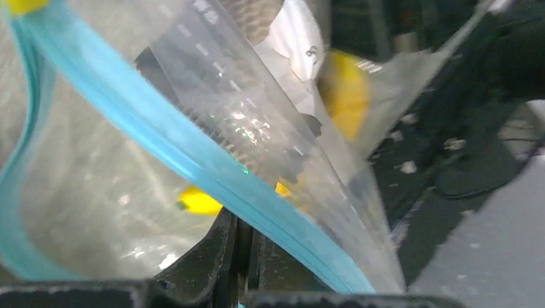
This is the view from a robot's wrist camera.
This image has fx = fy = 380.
[INFO] viewer distance to the point at <439, 164>: 0.333 metres.
[INFO] closest between the point at <22, 251> and the point at <431, 183>: The point at <22, 251>.
[INFO] Distance (the point at <527, 138>, the point at <395, 139>): 0.135 metres.
[INFO] distance camera to the point at <497, 37>: 0.315 metres.
